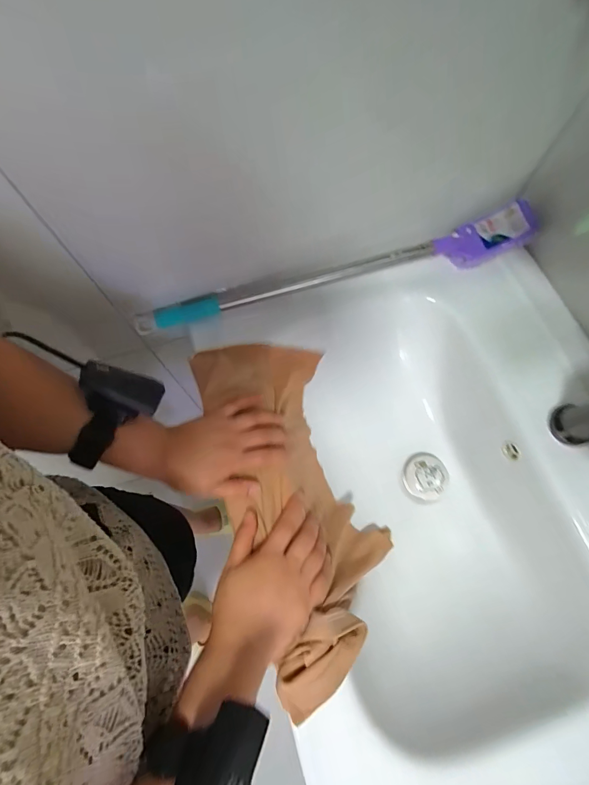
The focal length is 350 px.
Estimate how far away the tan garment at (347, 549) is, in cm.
45.1
